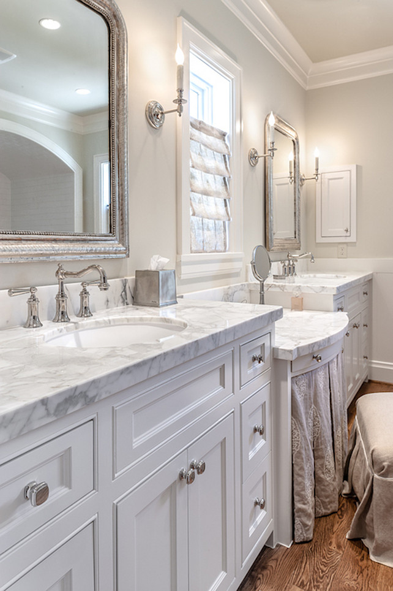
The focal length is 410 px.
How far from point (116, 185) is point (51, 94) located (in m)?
0.36

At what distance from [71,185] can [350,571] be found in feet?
5.36

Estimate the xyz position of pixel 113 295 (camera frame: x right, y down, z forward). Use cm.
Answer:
(-31, 0, 153)

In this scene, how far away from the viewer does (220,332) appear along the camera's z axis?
1.08 metres

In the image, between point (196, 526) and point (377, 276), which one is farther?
point (377, 276)

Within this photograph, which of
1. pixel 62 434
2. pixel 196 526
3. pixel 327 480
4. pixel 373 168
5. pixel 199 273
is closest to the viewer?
pixel 62 434

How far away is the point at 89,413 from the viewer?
2.34 ft

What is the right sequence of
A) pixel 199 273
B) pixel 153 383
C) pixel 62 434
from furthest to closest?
pixel 199 273 → pixel 153 383 → pixel 62 434

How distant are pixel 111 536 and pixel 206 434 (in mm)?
374

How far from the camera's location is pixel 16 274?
123cm

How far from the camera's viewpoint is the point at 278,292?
98.0 inches

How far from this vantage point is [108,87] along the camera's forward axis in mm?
1494

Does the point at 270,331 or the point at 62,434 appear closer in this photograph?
the point at 62,434

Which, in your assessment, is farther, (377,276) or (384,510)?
(377,276)

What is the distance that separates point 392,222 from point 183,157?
2.19 metres

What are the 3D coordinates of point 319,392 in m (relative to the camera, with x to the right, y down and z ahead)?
(0.50, 0.39, 1.67)

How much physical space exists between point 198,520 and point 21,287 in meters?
0.82

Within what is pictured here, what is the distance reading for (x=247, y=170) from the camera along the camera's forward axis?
2615 mm

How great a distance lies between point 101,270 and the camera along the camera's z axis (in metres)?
1.21

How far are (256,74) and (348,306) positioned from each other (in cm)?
163

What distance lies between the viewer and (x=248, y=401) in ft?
4.32

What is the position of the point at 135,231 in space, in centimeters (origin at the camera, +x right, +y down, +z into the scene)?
(-25, -26, 169)

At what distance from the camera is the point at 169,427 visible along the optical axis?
3.05 ft
